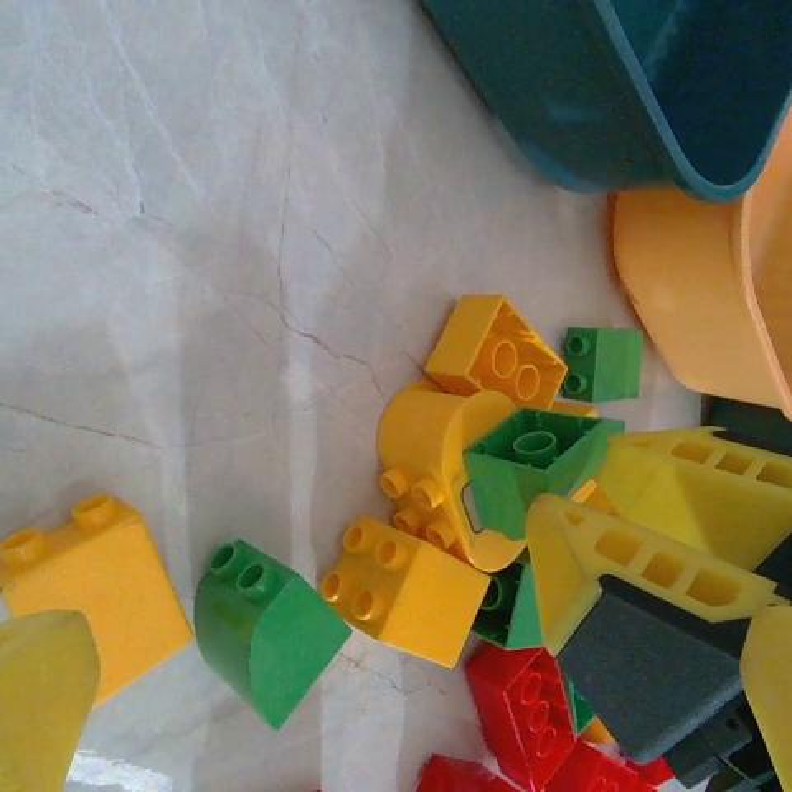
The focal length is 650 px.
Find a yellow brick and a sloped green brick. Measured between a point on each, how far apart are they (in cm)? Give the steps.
Yellow brick: pixel (76, 578), depth: about 14.2 cm
Sloped green brick: pixel (268, 627), depth: about 15.8 cm
Offset in the image plane: about 4.2 cm
Depth offset = 15.8 - 14.2 = 1.6 cm
Total distance = sqrt(offset in the image plane^2 + depth offset^2) = sqrt(4.2^2 + 1.6^2) = 4.5 cm
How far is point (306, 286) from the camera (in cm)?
19.1
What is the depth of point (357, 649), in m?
0.221
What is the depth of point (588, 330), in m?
0.274
